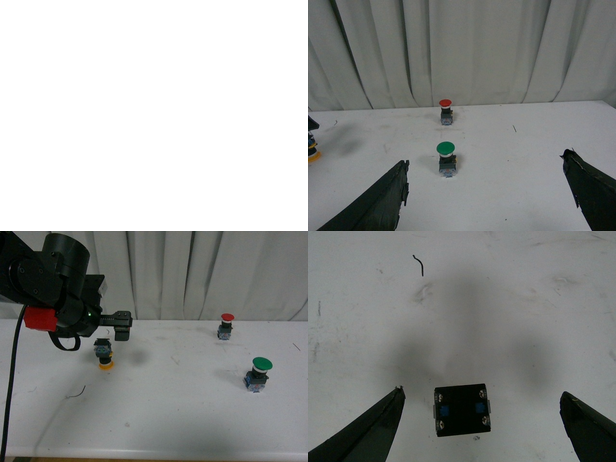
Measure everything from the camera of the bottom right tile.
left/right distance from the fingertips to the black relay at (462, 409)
left: 0.9 cm
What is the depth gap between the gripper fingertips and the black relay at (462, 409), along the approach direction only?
0.5 cm
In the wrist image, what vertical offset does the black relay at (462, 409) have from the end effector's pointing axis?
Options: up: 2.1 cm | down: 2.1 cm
down: 2.1 cm
